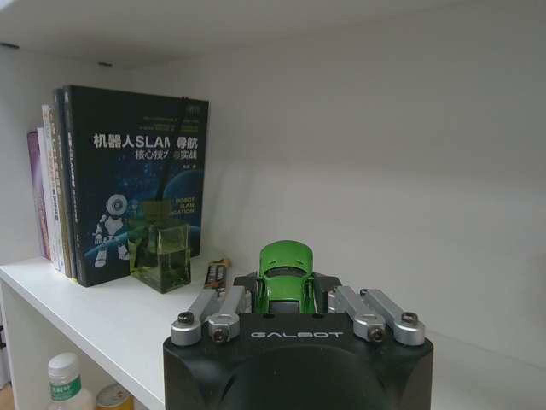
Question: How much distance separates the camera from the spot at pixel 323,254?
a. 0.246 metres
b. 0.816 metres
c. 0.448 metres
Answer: c

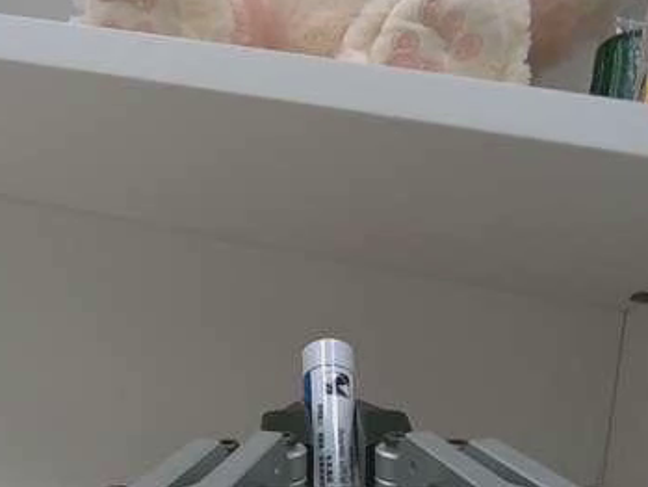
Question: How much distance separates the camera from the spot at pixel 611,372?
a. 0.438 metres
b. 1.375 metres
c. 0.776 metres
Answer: a

